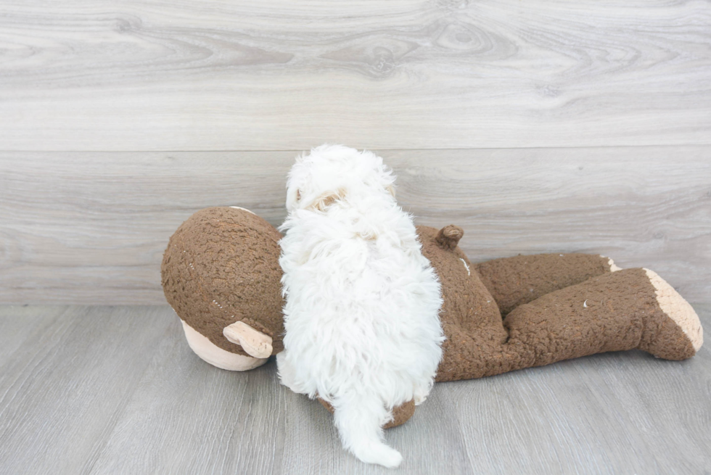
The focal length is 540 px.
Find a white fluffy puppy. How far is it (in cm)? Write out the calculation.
Position in the image: (355, 297)
Edge pixels: (336, 145), (379, 463)
Apparent size = √((379 - 336)² + (463 - 145)²) = 321 px
Actual size ≈ 29.6 cm
Distance from the camera = focal length · actual size / apparent size = 540 · 29.6 / 321 = 49.8 cm
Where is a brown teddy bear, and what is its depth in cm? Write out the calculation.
Position in the image: (469, 312)
Edge pixels: (165, 283), (698, 323)
Apparent size = √((698 - 165)² + (323 - 283)²) = 534 px
Actual size ≈ 56.5 cm
Distance from the camera = focal length · actual size / apparent size = 540 · 56.5 / 534 = 57.1 cm
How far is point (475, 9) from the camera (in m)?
0.610
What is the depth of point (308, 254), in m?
0.521
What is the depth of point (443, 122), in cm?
64.5
